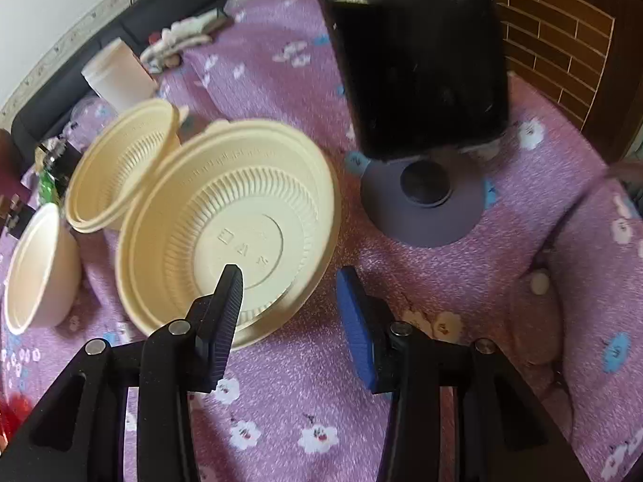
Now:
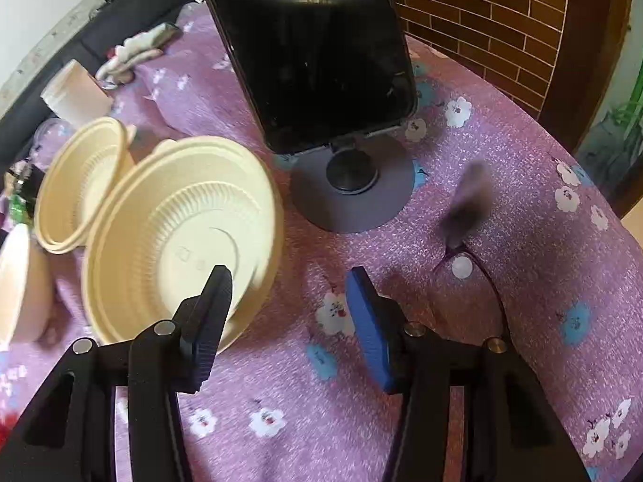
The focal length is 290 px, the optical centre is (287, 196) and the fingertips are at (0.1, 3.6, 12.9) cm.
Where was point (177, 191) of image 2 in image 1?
[225, 173]
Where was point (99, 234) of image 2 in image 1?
[136, 214]
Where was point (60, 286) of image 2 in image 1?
[89, 273]
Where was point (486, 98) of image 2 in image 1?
[553, 123]
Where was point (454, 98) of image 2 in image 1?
[527, 120]
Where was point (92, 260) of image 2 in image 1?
[126, 240]
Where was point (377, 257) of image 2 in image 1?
[449, 275]
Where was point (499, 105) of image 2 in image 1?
[564, 130]
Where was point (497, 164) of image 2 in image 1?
[565, 190]
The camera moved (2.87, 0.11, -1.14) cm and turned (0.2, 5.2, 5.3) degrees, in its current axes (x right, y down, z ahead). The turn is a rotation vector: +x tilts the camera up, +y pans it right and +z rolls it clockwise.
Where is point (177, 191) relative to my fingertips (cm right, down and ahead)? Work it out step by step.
In image 1: (225, 173)
Lens distortion: too large to triangulate
Estimated depth ≈ 19.3 cm
Right of the camera ≈ -7.7 cm
Down from the camera ≈ -0.4 cm
From the fingertips = (right, down, depth) - fingertips = (-7.7, -0.4, 19.3) - (0.1, 3.6, 12.9) = (-7.8, -4.0, 6.4) cm
Would closing now pinch that exact spot? no
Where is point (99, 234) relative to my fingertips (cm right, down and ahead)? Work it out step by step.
In image 1: (136, 214)
Lens distortion: too large to triangulate
Estimated depth ≈ 17.4 cm
Right of the camera ≈ -13.3 cm
Down from the camera ≈ 2.7 cm
From the fingertips = (right, down, depth) - fingertips = (-13.3, 2.7, 17.4) - (0.1, 3.6, 12.9) = (-13.4, -0.9, 4.5) cm
Would closing now pinch that exact spot? no
